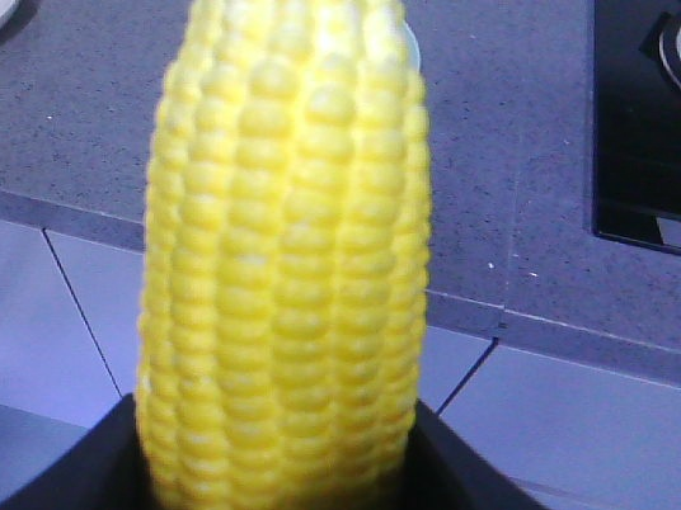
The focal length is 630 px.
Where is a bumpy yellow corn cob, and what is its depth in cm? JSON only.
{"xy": [281, 324], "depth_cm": 8.7}
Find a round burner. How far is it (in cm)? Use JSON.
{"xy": [671, 34], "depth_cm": 59.9}
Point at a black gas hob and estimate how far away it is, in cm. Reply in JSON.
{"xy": [637, 50], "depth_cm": 59.7}
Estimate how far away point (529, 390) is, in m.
0.546
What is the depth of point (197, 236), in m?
0.088
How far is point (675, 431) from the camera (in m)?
0.535
